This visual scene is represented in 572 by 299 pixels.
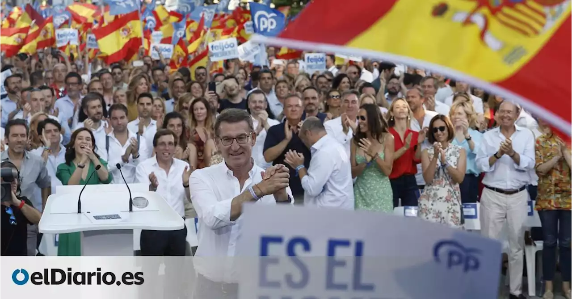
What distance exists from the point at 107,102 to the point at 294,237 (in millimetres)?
11270

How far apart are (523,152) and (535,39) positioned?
6130mm

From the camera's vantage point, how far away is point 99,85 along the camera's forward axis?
12859mm

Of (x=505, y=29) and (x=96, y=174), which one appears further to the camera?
(x=96, y=174)

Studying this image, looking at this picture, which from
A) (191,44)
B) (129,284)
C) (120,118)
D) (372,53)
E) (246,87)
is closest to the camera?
(372,53)

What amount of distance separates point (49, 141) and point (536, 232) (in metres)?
5.11

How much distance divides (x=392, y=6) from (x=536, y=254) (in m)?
6.70

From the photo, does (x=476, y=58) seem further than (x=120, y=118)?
No

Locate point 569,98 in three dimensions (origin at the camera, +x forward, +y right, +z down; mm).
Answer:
(2699, 877, -158)

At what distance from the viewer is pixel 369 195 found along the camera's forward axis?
8391mm

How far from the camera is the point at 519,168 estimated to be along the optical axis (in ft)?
28.1

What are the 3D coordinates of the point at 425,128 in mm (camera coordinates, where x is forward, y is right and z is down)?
(9398, 1501, -222)

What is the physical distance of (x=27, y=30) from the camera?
19.3 m

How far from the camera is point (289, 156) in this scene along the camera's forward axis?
813cm

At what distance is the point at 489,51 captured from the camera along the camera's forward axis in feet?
9.11

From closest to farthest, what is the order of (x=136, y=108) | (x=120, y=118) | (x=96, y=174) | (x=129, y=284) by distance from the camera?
(x=129, y=284)
(x=96, y=174)
(x=120, y=118)
(x=136, y=108)

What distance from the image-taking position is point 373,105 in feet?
28.2

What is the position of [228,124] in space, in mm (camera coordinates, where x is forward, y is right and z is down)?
(4309, -284, -124)

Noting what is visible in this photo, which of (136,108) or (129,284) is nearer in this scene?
(129,284)

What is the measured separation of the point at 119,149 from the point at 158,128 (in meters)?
0.99

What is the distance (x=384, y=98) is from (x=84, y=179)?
5.60 m

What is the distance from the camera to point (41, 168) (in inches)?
319

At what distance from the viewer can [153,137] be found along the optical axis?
32.6 feet
